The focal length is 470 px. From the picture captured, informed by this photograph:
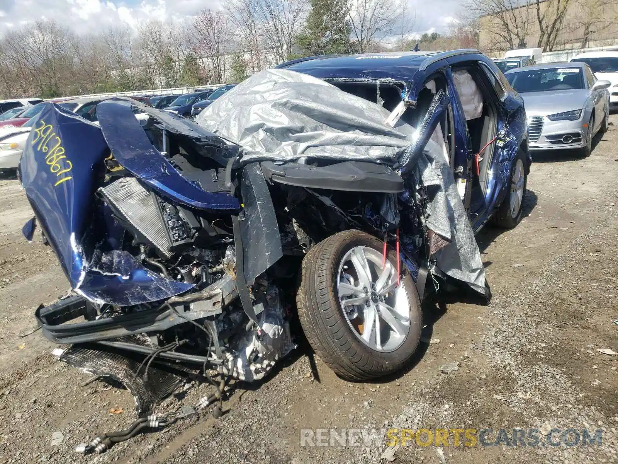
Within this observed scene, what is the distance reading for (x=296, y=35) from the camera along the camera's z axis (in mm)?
19828

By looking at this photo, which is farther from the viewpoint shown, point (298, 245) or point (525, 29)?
point (525, 29)

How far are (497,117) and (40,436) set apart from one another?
4537 mm

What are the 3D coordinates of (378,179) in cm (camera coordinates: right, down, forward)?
(41, -31, 278)

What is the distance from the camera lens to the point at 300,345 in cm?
321

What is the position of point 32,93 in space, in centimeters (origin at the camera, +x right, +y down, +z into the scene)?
(-2180, -1092, 3678)

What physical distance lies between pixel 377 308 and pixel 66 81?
137ft

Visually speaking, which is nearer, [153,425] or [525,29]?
[153,425]

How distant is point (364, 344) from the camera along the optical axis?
2.62 metres

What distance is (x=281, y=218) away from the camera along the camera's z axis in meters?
2.89

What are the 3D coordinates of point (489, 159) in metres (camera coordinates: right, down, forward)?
(1.73, -0.69, 4.46)

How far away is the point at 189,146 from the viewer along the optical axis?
2.94 m

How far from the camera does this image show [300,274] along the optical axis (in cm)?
271

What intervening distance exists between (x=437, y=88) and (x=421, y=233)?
1.21 meters

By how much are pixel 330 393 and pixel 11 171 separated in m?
10.8

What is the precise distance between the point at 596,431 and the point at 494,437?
1.67ft

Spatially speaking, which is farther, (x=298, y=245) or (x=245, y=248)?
(x=298, y=245)

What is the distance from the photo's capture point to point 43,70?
37.0 meters

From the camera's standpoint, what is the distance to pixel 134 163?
8.08ft

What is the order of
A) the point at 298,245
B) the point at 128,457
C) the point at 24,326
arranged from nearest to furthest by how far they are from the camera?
1. the point at 128,457
2. the point at 298,245
3. the point at 24,326

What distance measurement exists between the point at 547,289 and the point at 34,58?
43138mm

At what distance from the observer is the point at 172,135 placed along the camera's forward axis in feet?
9.37

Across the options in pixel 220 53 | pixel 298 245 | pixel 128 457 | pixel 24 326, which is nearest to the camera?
pixel 128 457
